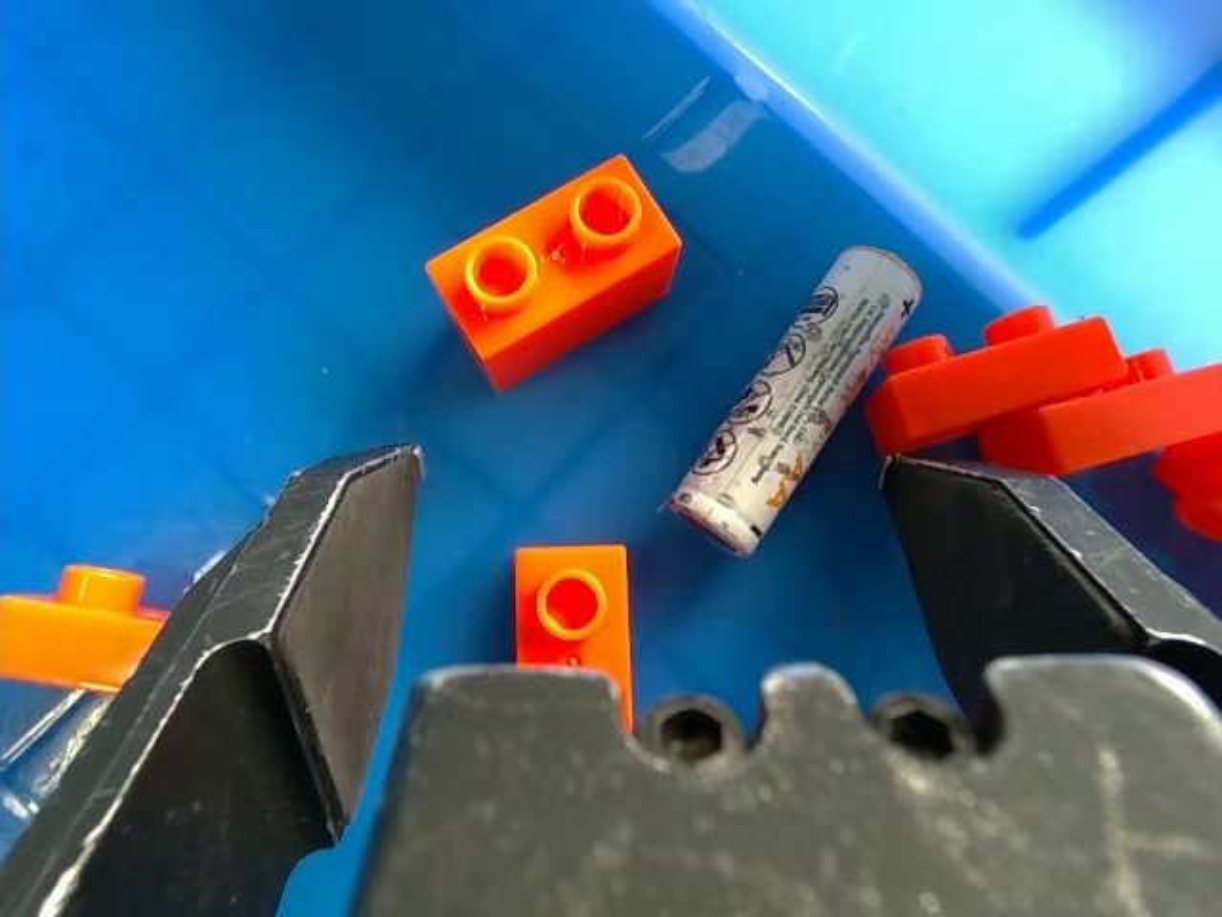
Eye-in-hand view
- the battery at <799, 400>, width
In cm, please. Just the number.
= 1.3
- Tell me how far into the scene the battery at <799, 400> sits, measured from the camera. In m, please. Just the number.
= 0.102
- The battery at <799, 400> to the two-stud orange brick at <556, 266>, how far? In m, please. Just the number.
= 0.037
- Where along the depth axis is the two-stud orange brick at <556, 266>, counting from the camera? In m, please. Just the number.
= 0.099
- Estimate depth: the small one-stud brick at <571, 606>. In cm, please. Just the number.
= 9.9
